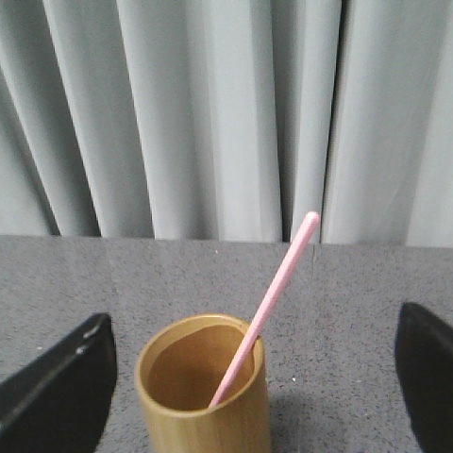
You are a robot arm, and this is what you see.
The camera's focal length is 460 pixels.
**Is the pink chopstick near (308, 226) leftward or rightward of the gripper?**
right

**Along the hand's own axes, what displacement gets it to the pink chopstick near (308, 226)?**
2.9 cm to the right, then 3.2 cm down, then 15.8 cm forward.

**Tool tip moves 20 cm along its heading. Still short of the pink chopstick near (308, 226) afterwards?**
No.

